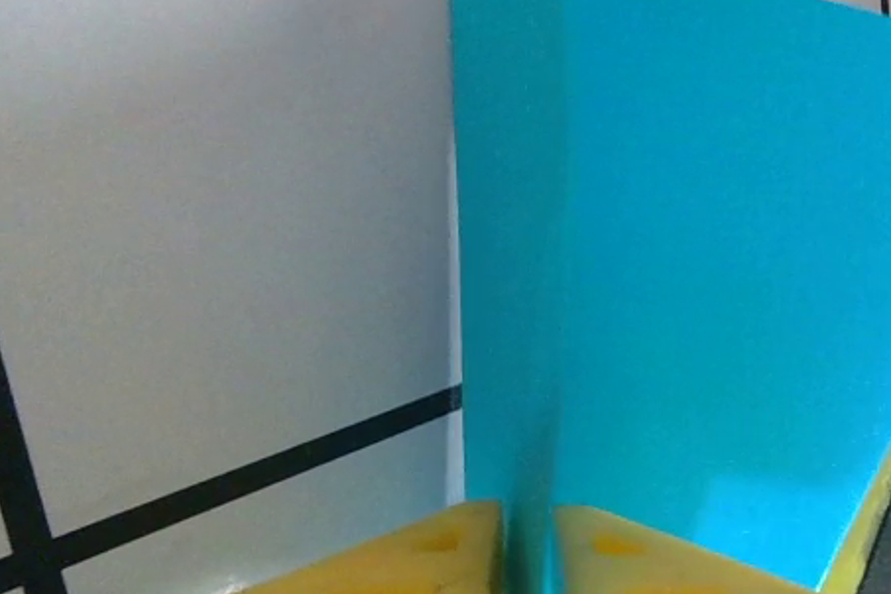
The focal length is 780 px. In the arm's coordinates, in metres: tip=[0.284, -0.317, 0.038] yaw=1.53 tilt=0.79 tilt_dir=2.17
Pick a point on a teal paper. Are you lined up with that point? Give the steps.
Teal paper: at (738, 185)
Going straight down, the gripper lands at: (402, 483)
Gap right in the image ~ 0.012 m
Gap up in the image ~ 0.043 m
Image right, in the arm's axes = (cos(yaw), sin(yaw)) = (cos(1.53), sin(1.53)) = (0.041, 0.999)
Image up, in the arm's axes = (-sin(yaw), cos(yaw)) = (-0.999, 0.041)
Move = gap right * image right + gap up * image up = 0.012 * (0.041, 0.999) + 0.043 * (-0.999, 0.041) = (-0.042, 0.014) m
Goal = tip + move = (0.284, -0.317) + (-0.042, 0.014) = (0.242, -0.303) m
Length of the move = sqrt((-0.042)**2 + 0.014**2) = 0.044 m
Lined up (within 0.02 m)? 0.044 >= 0.02, so no
